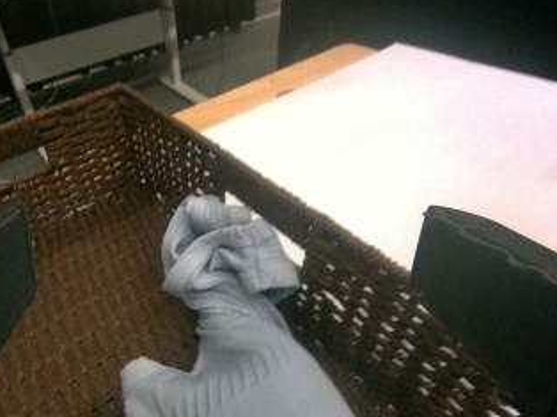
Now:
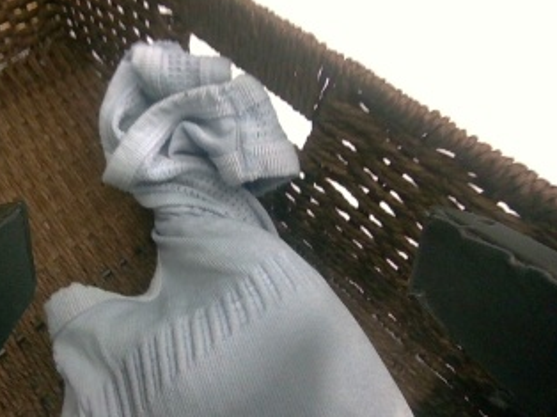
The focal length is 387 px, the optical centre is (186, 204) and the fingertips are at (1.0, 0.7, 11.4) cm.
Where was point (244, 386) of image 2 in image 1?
out of view
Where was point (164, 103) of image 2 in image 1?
[206, 236]
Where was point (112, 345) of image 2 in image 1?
[166, 398]
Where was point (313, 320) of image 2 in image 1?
[300, 383]
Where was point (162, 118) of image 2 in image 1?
[204, 246]
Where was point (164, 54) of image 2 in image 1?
[207, 204]
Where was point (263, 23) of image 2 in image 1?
[268, 189]
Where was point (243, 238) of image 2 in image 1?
[258, 330]
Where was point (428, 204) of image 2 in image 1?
[383, 307]
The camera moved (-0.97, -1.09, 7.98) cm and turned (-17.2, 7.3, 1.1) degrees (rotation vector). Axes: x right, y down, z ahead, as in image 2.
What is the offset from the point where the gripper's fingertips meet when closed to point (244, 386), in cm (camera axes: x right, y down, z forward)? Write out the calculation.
In image 1: out of view, so can't triangulate
Depth by eye ≈ 11.1 cm
Right of the camera = (x − centre x) × depth / focal length = (244 − 186) × 11.1 / 387 = 1.7 cm
Down from the camera = (y − centre y) × depth / focal length = (386 − 204) × 11.1 / 387 = 5.2 cm
From the fingertips = (right, down, depth) − fingertips = (1.7, 5.2, 11.1) − (1.0, 0.7, 11.4) = (0.7, 4.5, -0.3) cm
Would the fingertips close on that exact spot? no
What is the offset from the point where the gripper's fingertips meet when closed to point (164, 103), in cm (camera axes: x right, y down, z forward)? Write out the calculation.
In image 1: (206, 236)
Lens distortion: small
Without the rotation = (206, 236) rotated by (17.2, -7.3, -1.1) degrees = (156, 118)
Shift in y = 118 − 103 = 15 px
Pixels from centre = 118 − 204 = -86 px
Depth = (focal length × move down − pixels from centre × move ahead) / shift = (387 × (-1.09) − (-86) × 7.98) / 15 = (-421.83 − (-686.28)) / 15 = 264.45 / 15 = 17.6 cm
Right of the camera = (x − centre x) × depth / focal length = (164 − 186) × 17.6 / 387 = -1.0 cm
Down from the camera = (y − centre y) × depth / focal length = (103 − 204) × 17.6 / 387 = -4.6 cm
From the fingertips = (right, down, depth) − fingertips = (-1.0, -4.6, 17.6) − (1.0, 0.7, 11.4) = (-2.0, -5.3, 6.2) cm
Would the fingertips close on that exact spot? no
